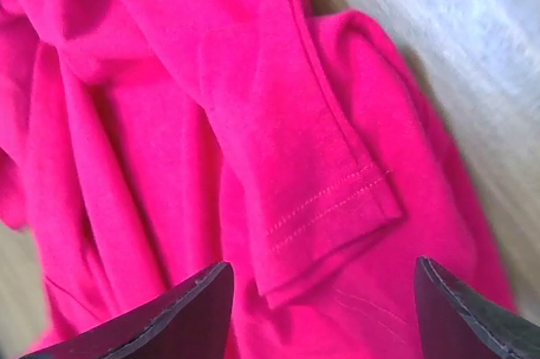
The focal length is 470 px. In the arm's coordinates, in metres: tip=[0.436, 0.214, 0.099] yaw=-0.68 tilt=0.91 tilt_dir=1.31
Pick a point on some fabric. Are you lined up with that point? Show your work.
Fabric: at (164, 112)
Spot straight below the gripper: (370, 253)
Gap right in the picture ~ -0.131 m
Gap up in the picture ~ 0.066 m
Picture right, in the arm's axes = (cos(yaw), sin(yaw)) = (cos(-0.68), sin(-0.68)) = (0.778, -0.629)
Picture up, in the arm's axes = (-sin(yaw), cos(yaw)) = (0.629, 0.778)
Move = gap right * picture right + gap up * picture up = -0.131 * (0.778, -0.629) + 0.066 * (0.629, 0.778) = (-0.060, 0.134) m
Target = tip + move = (0.436, 0.214) + (-0.060, 0.134) = (0.376, 0.348) m
Length of the move = sqrt((-0.060)**2 + 0.134**2) = 0.147 m
Lined up (within 0.02 m)? 0.147 >= 0.02, so no
